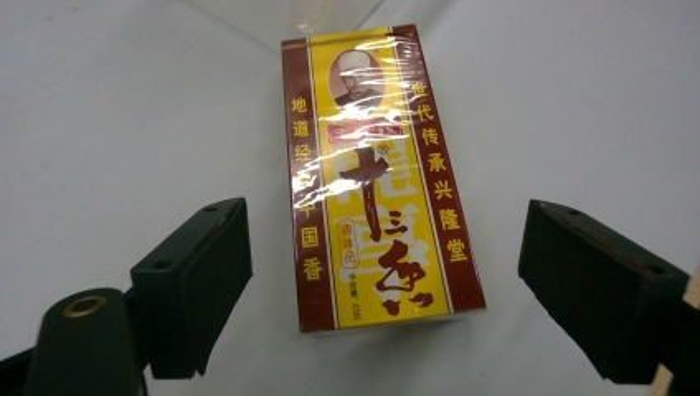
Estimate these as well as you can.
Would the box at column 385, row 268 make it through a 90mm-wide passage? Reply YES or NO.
YES
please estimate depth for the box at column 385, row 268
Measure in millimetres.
The box at column 385, row 268 sits about 117mm away.
